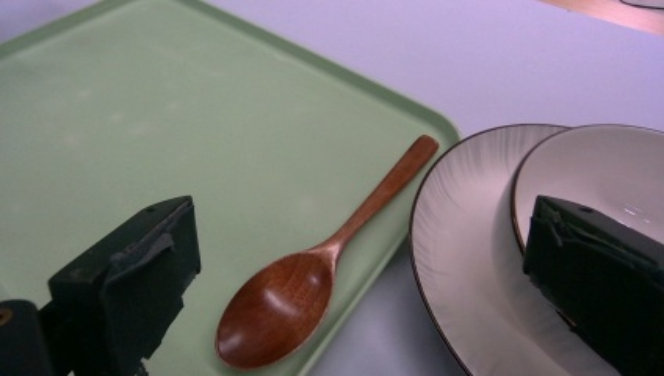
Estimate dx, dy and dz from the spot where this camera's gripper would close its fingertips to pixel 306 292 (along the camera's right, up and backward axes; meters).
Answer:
(-0.022, -0.046, -0.059)

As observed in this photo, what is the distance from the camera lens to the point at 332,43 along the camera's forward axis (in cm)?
32.0

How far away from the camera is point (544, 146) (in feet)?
0.489

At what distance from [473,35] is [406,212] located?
220 millimetres

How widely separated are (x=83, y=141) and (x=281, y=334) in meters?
0.206

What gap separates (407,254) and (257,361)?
0.319ft

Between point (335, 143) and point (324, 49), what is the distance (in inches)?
4.70

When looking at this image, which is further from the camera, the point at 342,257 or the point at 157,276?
the point at 342,257

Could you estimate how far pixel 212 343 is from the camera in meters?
0.169

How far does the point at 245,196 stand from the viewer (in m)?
0.218

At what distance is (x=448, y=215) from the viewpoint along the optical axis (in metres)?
0.197

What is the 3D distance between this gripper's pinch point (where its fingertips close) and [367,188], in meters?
0.110

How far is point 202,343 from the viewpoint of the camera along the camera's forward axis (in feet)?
0.554

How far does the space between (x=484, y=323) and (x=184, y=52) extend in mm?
315

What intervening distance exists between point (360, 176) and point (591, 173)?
0.124 metres

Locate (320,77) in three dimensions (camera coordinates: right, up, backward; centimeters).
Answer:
(-0.9, 9.2, -28.5)

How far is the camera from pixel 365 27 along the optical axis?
335mm

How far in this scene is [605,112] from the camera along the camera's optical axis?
0.874 feet

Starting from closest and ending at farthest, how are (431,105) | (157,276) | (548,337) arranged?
(157,276) < (548,337) < (431,105)

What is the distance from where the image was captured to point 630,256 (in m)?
0.064

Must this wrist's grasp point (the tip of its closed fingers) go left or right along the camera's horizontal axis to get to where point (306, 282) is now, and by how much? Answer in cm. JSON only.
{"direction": "left", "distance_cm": 2.2}

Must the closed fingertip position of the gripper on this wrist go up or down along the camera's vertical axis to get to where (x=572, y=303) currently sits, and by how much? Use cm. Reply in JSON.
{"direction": "down", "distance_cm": 1.9}

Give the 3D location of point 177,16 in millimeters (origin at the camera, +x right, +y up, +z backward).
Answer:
(-155, 173, -342)

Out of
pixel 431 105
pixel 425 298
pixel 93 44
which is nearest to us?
pixel 425 298

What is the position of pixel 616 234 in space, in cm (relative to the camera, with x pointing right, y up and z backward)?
(5.9, -1.0, -6.9)

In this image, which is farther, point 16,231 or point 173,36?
point 173,36

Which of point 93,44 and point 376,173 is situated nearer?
point 376,173
